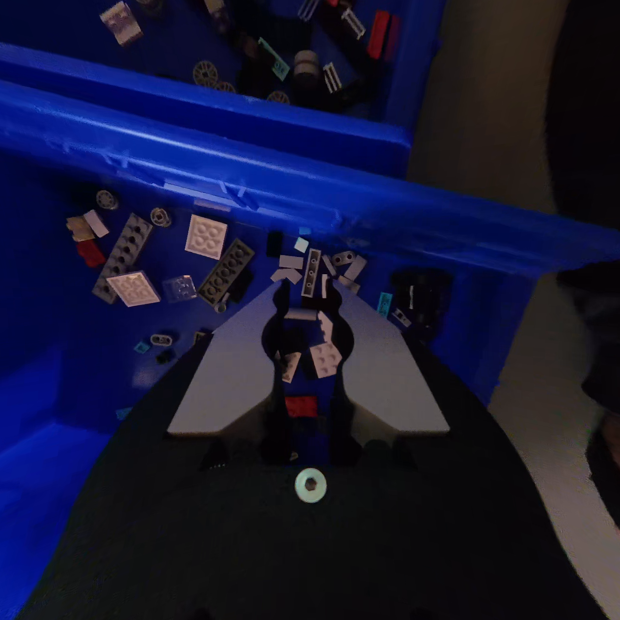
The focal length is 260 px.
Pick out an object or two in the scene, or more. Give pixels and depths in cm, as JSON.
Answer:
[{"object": "blue bin", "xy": [335, 208], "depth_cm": 9.7}]

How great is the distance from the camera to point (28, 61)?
7.4cm

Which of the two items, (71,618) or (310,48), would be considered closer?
(71,618)

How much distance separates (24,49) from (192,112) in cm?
4.7

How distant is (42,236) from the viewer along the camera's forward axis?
0.536 feet

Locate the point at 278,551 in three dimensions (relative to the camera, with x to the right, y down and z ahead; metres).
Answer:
(-0.005, 0.039, 0.042)

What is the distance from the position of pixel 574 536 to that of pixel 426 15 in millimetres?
366

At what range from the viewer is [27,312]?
0.164 meters

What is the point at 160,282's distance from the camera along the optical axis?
184mm

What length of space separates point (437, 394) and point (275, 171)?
0.265 feet

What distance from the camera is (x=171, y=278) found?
0.183 meters

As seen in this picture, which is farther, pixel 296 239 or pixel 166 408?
pixel 296 239

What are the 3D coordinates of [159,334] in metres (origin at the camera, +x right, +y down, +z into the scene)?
(-0.107, 0.018, 0.184)

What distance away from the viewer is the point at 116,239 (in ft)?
0.590

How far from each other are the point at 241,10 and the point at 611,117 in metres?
0.204

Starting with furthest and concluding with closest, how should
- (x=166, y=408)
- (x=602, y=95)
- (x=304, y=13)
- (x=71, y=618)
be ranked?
1. (x=304, y=13)
2. (x=602, y=95)
3. (x=166, y=408)
4. (x=71, y=618)

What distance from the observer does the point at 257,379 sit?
77mm

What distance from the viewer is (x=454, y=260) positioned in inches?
5.22
